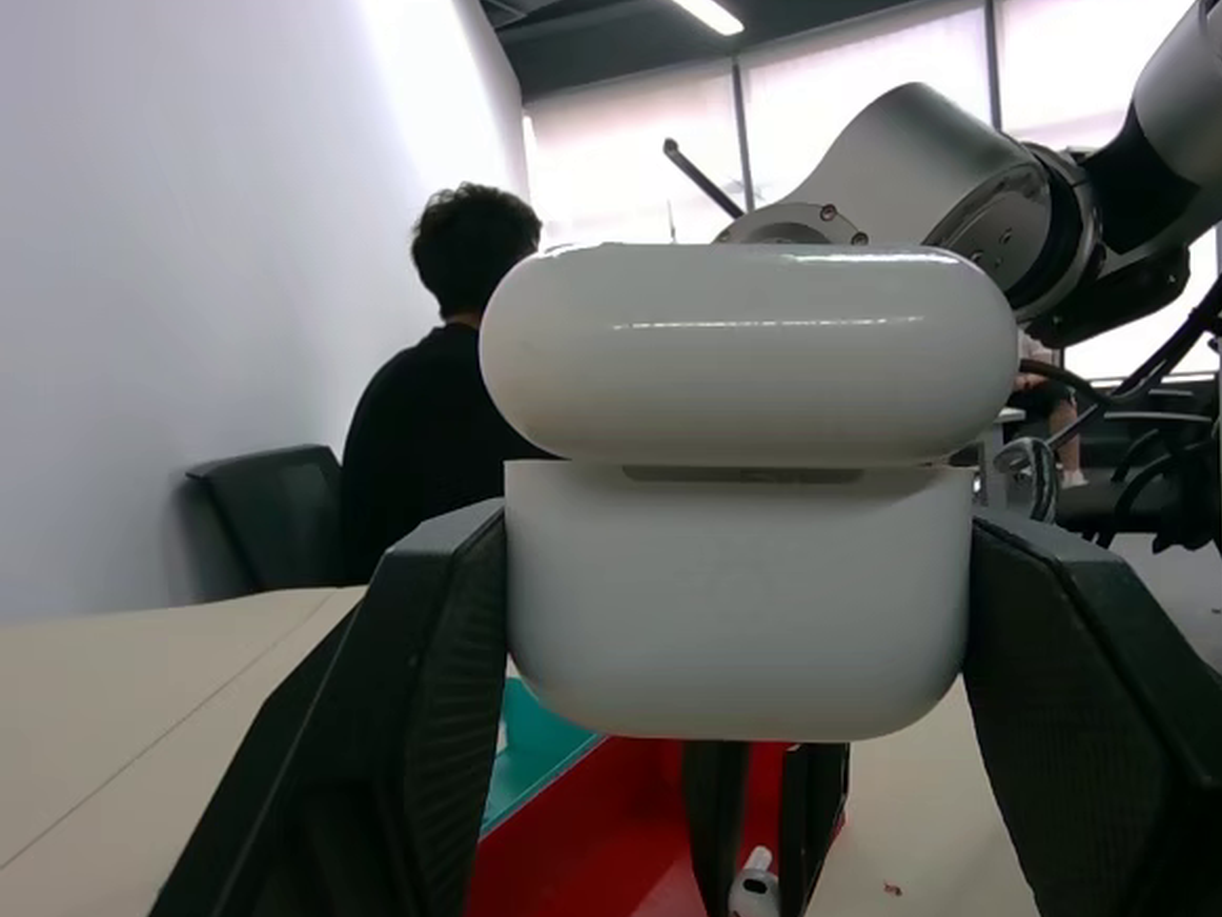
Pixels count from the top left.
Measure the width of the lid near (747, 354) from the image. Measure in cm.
2.2 centimetres

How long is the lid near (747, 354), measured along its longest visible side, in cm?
5.3 centimetres

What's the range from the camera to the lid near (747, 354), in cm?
7.7 centimetres

